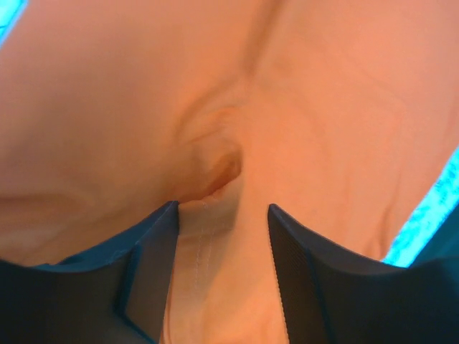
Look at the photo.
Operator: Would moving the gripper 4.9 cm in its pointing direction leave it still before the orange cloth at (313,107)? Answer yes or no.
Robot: Yes.
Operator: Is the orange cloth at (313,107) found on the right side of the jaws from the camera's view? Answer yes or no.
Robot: Yes.
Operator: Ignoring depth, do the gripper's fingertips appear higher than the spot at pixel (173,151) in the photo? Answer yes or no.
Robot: No.
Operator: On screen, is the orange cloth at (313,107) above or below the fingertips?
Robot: Above.
